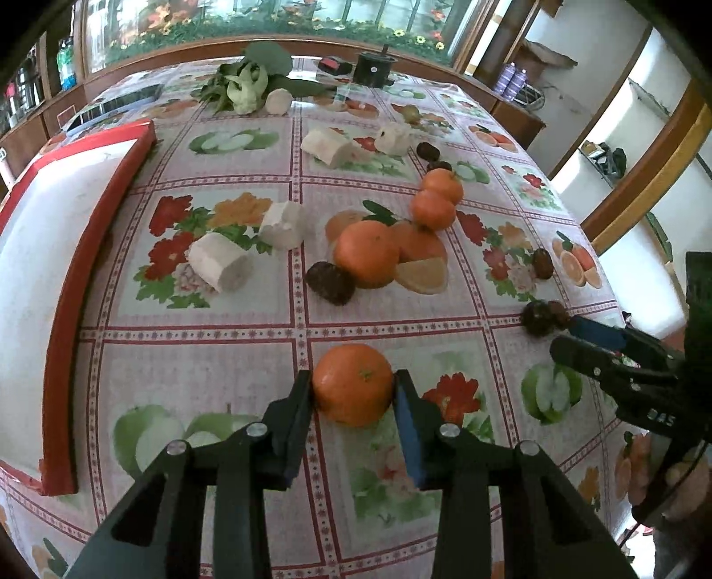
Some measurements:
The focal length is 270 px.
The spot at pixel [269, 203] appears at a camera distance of 6.8 in.
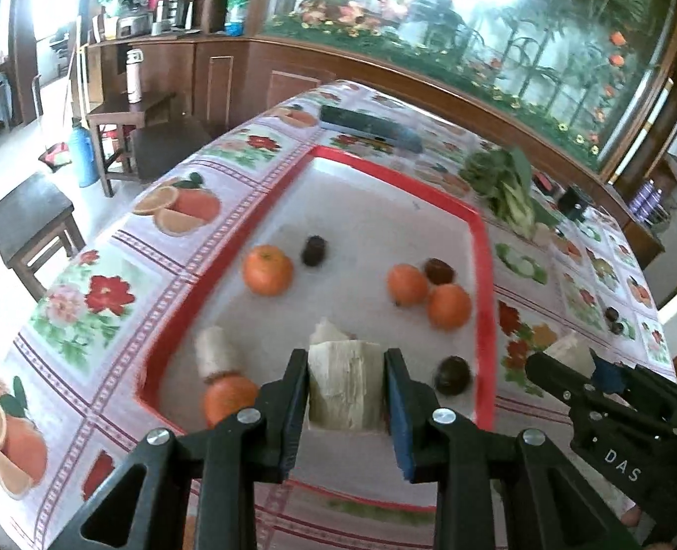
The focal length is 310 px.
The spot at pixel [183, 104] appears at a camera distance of 44.3 in.
